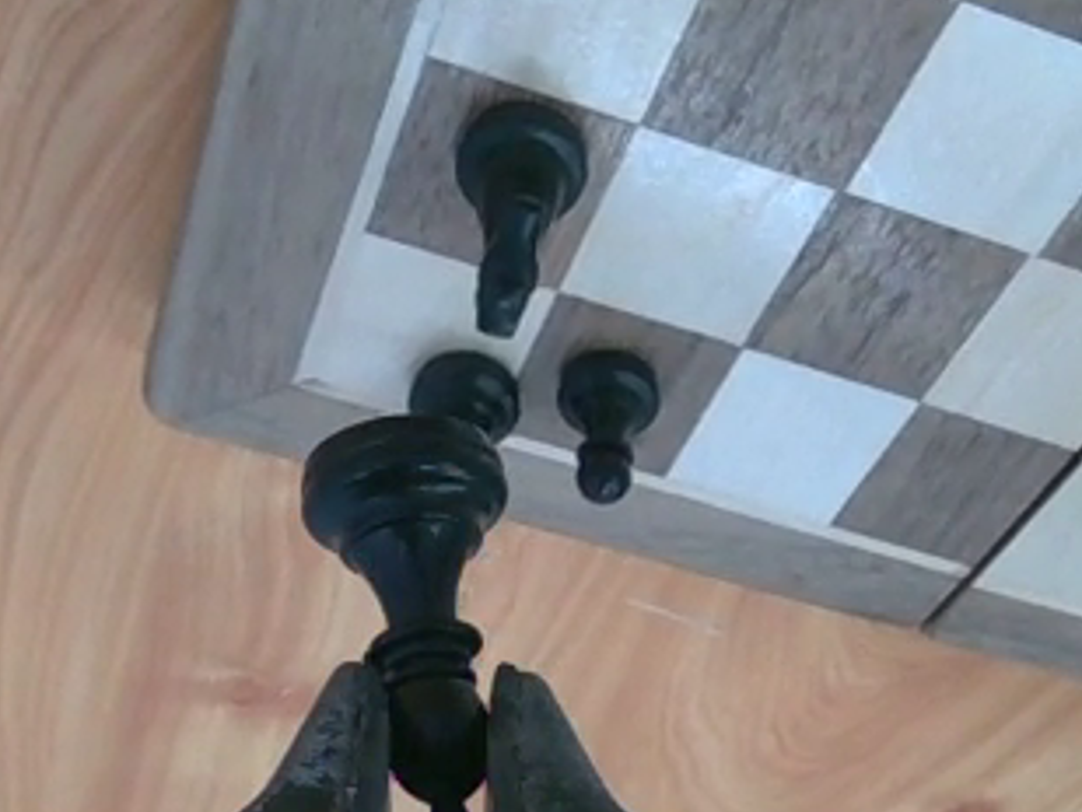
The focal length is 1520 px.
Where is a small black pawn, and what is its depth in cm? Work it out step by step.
Pixel: (611, 379)
Opposite edges: (609, 351), (609, 502)
Apparent size = 502 - 351 = 151 px
Physical size ≈ 2.3 cm
Distance = focal length · physical size / apparent size = 1520 · 2.3 / 151 = 23.2 cm
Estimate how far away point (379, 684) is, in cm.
13.1
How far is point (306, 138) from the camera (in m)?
0.209
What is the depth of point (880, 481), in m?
0.247
